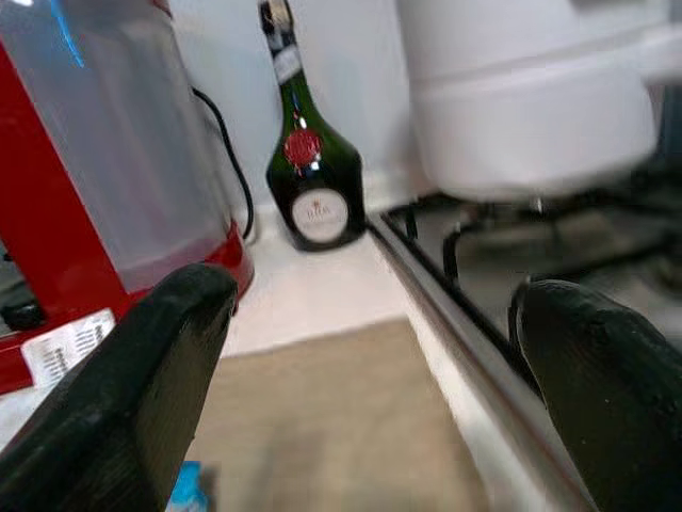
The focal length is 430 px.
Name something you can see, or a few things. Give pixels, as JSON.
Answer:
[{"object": "dark green glass bottle", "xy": [304, 180]}]

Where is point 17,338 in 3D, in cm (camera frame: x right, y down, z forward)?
(-25.1, 6.9, 33.5)

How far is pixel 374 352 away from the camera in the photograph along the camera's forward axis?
11.02 inches

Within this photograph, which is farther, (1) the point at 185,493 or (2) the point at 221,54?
(2) the point at 221,54

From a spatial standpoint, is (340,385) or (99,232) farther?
(99,232)

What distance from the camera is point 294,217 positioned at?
0.450m

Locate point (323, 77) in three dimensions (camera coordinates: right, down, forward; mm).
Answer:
(-20, -201, 502)

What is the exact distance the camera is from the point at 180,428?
7.3 centimetres

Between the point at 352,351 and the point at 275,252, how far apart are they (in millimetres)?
252

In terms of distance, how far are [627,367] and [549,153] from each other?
27.8 cm

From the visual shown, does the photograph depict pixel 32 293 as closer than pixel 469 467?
No

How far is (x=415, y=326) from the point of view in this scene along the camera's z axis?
0.989 ft

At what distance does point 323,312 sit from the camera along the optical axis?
354 millimetres

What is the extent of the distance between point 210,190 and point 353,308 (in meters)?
0.161

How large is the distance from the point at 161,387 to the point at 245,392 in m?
0.219

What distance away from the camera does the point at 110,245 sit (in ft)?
1.049

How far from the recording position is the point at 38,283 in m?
0.324

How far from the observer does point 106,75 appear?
0.295 metres
